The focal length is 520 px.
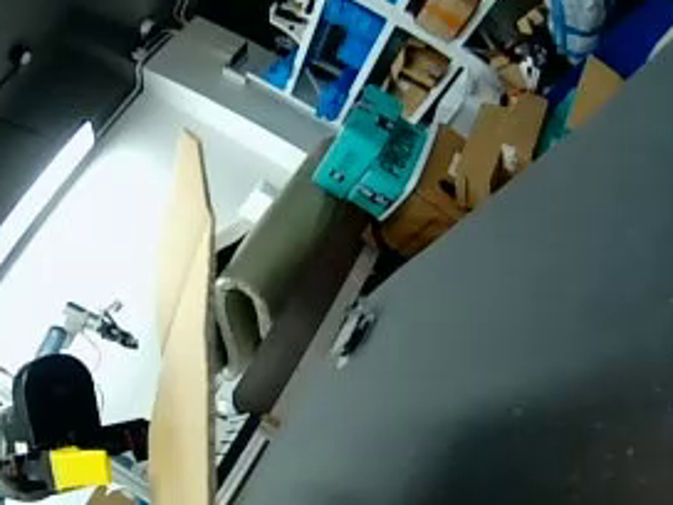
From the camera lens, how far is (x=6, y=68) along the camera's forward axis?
9.669 feet

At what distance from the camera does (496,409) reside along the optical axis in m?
0.30

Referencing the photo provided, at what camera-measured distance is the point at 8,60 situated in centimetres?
292.7

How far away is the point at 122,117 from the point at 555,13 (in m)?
3.00

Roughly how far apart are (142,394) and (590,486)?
10.149 ft

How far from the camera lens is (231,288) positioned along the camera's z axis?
195.6 centimetres

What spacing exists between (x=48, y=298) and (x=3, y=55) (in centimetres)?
174.9

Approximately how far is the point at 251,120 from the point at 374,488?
3.47 meters

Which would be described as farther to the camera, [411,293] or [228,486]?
[228,486]

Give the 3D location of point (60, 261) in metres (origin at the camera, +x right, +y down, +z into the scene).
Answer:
(-1.789, 0.025, 3.058)

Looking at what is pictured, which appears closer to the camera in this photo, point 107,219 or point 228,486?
point 228,486

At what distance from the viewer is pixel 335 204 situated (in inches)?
85.25

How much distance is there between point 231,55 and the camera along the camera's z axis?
12.228ft

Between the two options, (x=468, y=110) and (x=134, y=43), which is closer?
(x=468, y=110)

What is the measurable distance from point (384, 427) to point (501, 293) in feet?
0.51

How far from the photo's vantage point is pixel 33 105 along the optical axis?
318.5 centimetres

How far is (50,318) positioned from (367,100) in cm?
237.3

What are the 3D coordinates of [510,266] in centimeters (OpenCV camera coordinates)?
(14.3, 0.7, 40.7)

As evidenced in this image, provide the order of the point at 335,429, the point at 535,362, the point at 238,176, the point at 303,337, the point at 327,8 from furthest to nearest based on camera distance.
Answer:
the point at 238,176 → the point at 327,8 → the point at 303,337 → the point at 335,429 → the point at 535,362

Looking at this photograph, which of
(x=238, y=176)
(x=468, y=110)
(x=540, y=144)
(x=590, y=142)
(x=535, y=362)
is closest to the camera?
(x=535, y=362)

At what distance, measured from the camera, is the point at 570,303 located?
0.29 m

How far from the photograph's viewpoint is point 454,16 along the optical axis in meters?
2.45

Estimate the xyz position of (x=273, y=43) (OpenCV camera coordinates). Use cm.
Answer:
(-41.4, -163.8, 381.9)
